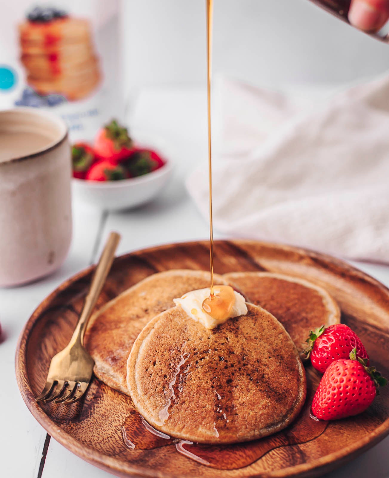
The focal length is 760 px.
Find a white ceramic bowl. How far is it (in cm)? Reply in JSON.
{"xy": [122, 190], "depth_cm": 69.0}
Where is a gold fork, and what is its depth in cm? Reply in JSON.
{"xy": [75, 352], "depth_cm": 49.6}
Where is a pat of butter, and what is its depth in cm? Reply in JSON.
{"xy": [201, 314], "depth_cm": 49.0}
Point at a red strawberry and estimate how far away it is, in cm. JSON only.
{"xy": [346, 388], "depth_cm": 44.2}
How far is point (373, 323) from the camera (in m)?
0.529
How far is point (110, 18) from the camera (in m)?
0.754
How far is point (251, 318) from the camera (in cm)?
49.9
